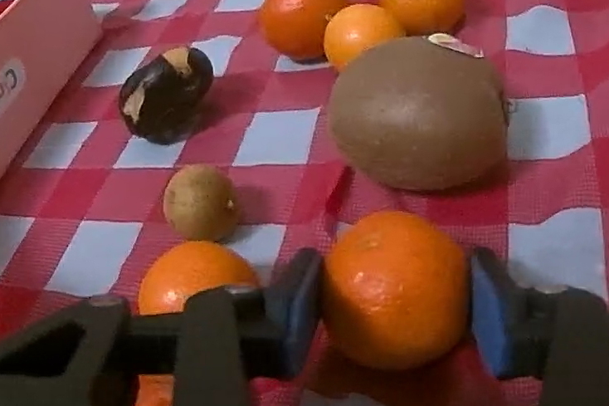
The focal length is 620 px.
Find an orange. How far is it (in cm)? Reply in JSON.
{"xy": [395, 286], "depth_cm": 12.2}
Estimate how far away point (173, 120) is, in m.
0.239
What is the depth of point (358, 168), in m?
0.197
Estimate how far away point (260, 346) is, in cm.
9.4
